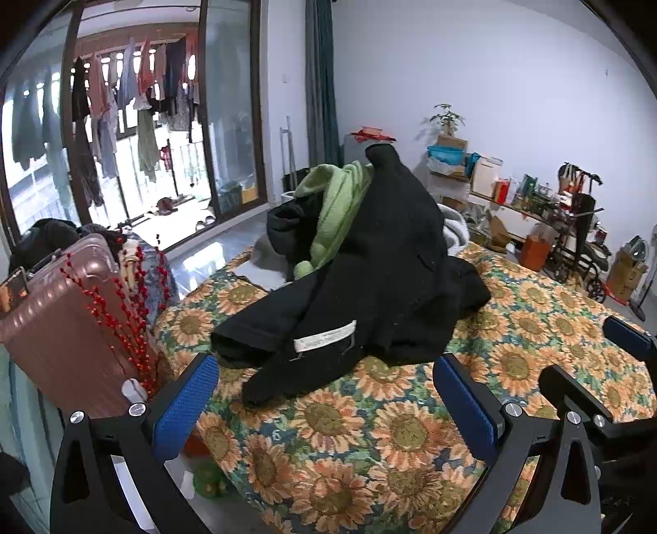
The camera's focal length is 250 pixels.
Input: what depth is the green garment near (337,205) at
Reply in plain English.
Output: It's roughly 32.2cm from the lens.
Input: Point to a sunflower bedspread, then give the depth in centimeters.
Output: (370,436), 20.1cm
